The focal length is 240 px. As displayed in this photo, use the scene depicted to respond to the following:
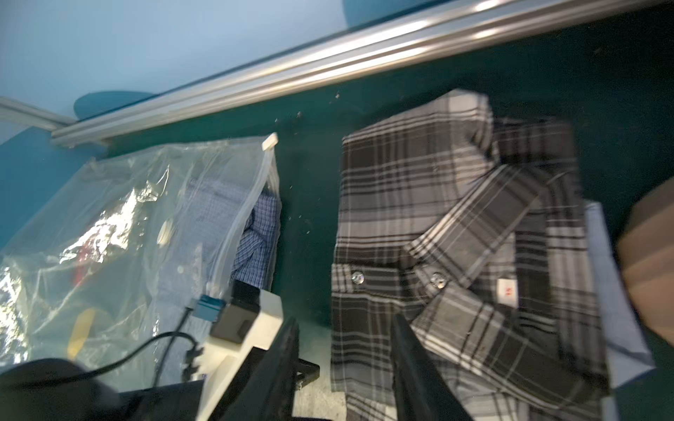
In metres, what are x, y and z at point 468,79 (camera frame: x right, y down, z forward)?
(0.159, -0.139, 0.278)

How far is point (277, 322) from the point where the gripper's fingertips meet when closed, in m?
0.11

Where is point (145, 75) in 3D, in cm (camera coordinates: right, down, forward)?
(-32.7, -21.1, 40.8)

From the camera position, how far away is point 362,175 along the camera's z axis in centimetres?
28.7

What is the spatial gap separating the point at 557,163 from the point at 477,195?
71mm

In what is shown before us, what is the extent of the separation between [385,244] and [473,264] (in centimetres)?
8.3

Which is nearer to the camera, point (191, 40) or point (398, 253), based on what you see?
point (398, 253)

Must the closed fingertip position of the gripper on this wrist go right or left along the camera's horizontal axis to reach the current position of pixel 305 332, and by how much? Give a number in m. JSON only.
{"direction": "left", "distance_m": 0.044}

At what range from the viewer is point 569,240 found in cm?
19.2

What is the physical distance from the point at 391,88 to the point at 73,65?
530 millimetres

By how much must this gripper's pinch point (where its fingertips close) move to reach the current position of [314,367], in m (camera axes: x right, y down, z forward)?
(-0.028, 0.118, 0.171)

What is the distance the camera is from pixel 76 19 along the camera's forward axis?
308 mm

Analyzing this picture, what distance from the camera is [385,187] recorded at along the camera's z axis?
271 millimetres

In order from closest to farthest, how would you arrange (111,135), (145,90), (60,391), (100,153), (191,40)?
(60,391) < (191,40) < (145,90) < (111,135) < (100,153)

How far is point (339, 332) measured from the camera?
26.0 centimetres

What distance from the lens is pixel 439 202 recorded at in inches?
9.42

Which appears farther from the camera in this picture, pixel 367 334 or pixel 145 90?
pixel 145 90

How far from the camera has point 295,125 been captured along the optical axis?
38.3 cm

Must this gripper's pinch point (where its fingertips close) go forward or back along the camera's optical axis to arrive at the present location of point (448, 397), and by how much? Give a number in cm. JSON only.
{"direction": "back", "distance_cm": 3.4}

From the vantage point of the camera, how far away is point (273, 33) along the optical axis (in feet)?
0.98

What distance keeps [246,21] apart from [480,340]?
402 mm

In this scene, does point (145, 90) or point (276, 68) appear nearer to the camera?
point (276, 68)

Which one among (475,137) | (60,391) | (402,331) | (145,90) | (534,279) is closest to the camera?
(402,331)

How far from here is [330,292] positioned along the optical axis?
313 mm

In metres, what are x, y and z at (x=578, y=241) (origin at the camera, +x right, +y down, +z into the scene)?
(0.196, 0.027, 0.189)

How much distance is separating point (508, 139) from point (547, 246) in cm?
9.9

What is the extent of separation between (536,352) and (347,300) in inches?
6.43
